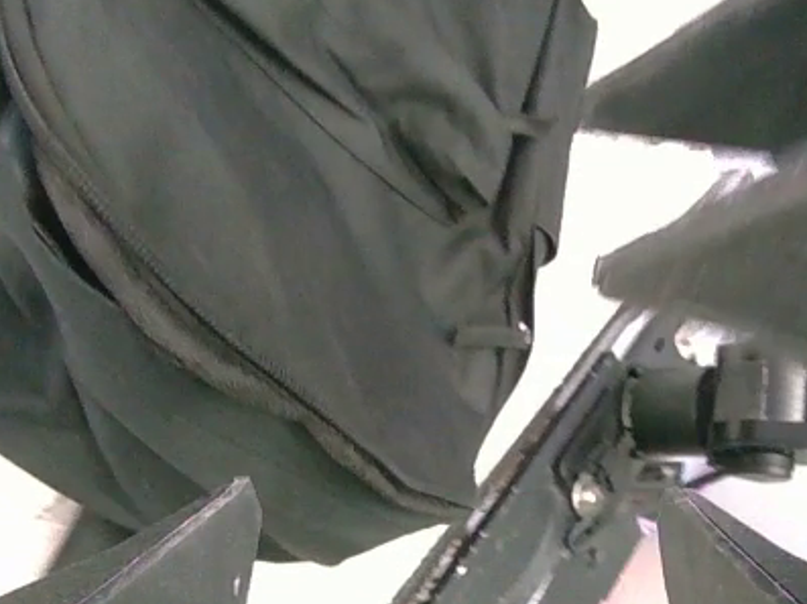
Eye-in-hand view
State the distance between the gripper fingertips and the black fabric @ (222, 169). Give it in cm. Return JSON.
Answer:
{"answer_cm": 12.7}
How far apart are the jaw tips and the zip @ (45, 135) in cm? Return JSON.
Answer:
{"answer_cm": 13.1}
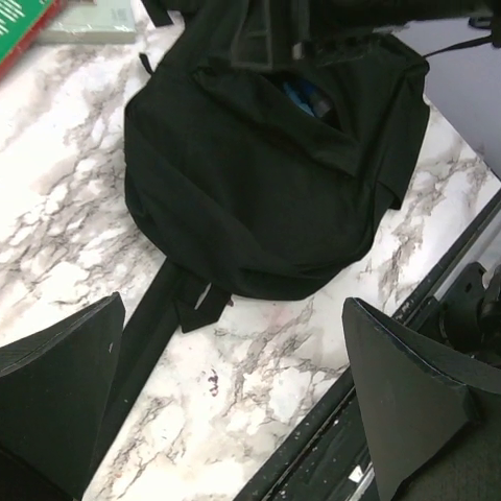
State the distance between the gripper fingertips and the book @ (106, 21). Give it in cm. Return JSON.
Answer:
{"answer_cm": 44.7}
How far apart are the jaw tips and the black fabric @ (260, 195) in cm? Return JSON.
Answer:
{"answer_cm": 30.5}
